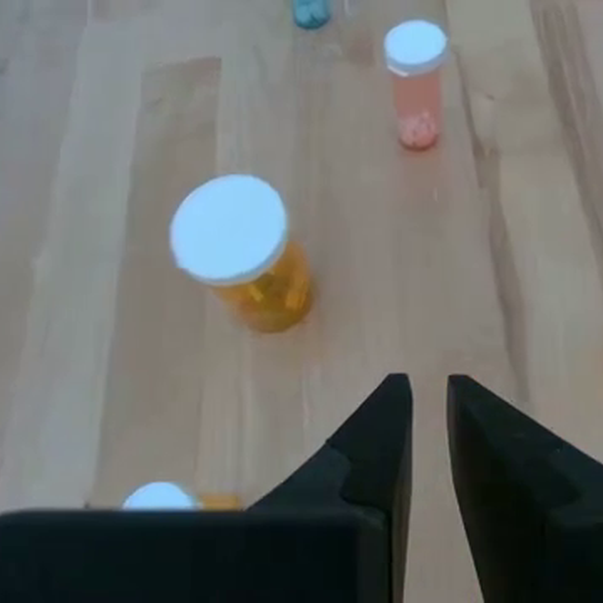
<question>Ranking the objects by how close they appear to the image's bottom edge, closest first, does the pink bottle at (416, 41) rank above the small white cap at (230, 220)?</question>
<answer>no</answer>
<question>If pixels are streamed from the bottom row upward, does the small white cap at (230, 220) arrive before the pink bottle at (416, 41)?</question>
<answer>yes</answer>
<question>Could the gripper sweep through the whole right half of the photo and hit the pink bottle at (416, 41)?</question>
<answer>yes</answer>
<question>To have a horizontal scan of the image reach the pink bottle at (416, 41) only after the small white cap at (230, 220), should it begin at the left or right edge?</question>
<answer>left</answer>
